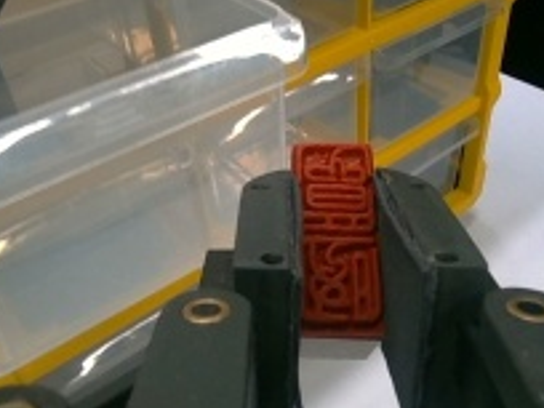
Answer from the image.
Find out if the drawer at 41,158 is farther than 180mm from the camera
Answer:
no
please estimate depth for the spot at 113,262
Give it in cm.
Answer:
Depth: 17.9cm.
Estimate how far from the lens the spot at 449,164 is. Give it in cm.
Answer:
46.9cm from the camera.
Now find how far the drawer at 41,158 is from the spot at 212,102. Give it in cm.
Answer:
About 4.3cm, straight-line.
